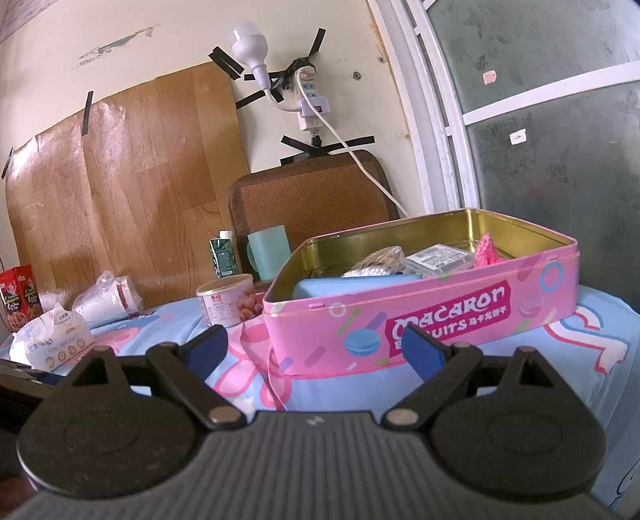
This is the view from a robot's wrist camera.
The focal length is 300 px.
> I need the actual distance from the pink tin seen at column 422, row 305 to the labelled packet seen at column 438, row 256, not the on-screen one.
~109 millimeters
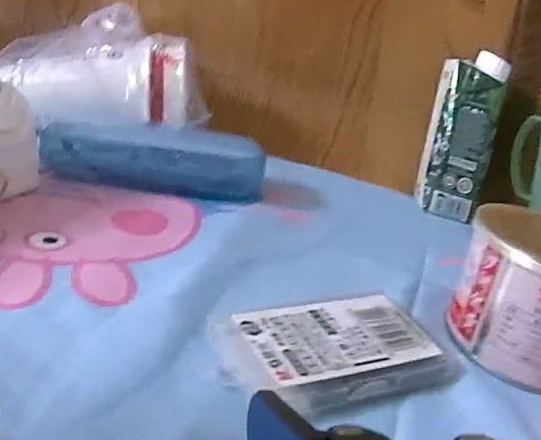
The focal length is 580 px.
> I need the actual distance from the blue pouch seen at column 151, row 164 to pixel column 97, row 48, not the on-screen one.
~142 millimeters
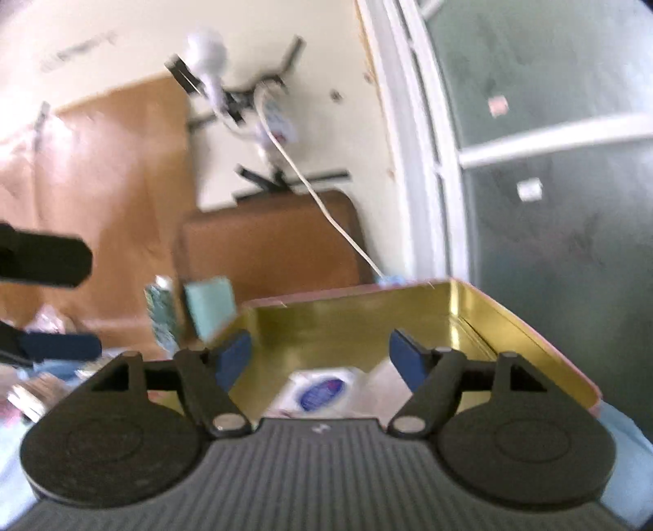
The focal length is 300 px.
> I need the actual distance from the packet seen at column 323, row 390 to pixel column 215, row 293, not the on-screen one.
~304 millimeters
